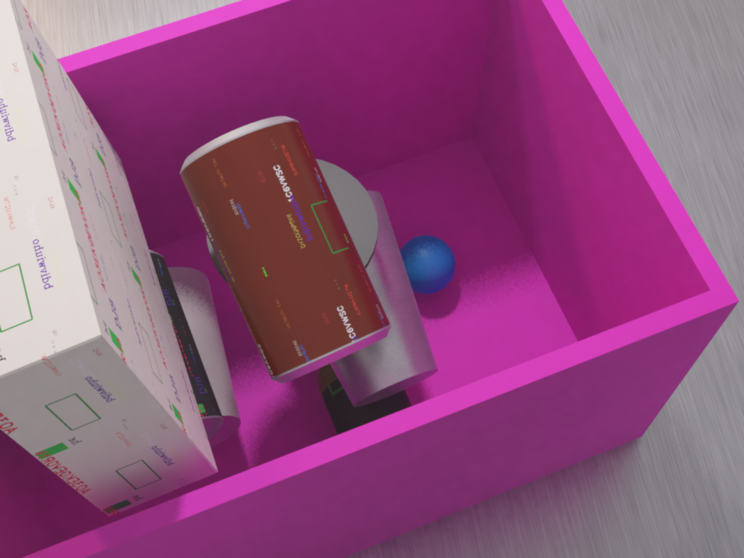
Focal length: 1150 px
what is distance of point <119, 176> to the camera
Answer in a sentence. As far as I can tell, point <119, 176> is 62.9 centimeters from the camera.
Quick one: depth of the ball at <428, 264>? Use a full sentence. The camera's distance to the ball at <428, 264> comes out to 75.8 centimeters.
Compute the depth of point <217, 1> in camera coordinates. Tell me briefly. The image puts point <217, 1> at a depth of 90.0 centimeters.
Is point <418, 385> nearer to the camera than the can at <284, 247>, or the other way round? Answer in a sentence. The can at <284, 247> and point <418, 385> differ in depth, and the closer of them is the can at <284, 247>.
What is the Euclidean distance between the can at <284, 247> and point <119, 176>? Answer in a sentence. A string stretched from the can at <284, 247> to point <119, 176> would measure 13.2 centimeters.
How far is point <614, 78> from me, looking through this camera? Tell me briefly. The range from the camera to point <614, 78> is 86.9 centimeters.
